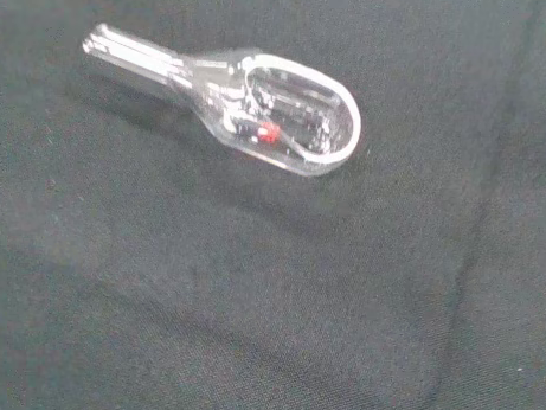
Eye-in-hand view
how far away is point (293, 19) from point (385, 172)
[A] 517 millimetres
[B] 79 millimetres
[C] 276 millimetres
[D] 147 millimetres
B
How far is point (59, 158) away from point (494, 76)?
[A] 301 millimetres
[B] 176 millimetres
B
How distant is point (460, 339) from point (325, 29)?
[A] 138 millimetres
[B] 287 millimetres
A
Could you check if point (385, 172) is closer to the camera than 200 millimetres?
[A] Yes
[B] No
B
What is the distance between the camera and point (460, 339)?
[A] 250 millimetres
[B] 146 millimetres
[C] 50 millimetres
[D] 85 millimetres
A
